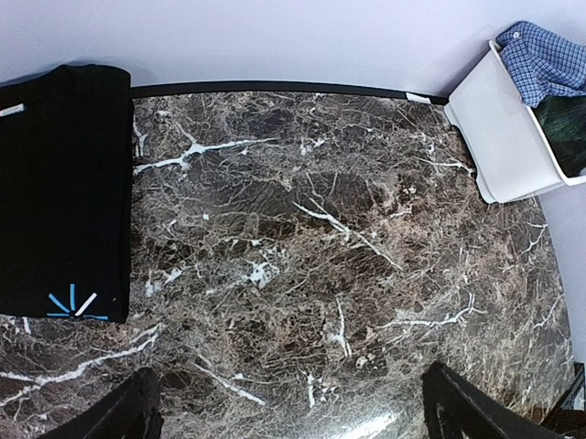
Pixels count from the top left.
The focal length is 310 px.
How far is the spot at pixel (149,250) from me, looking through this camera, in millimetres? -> 304 mm or so.
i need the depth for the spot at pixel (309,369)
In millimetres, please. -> About 318 mm.
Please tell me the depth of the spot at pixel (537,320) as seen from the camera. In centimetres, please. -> 47 cm from the camera.
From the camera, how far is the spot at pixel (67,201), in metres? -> The depth is 0.22 m.
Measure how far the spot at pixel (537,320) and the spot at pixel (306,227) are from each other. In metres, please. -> It's about 0.53 m.
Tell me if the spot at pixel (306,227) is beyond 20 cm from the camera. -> yes
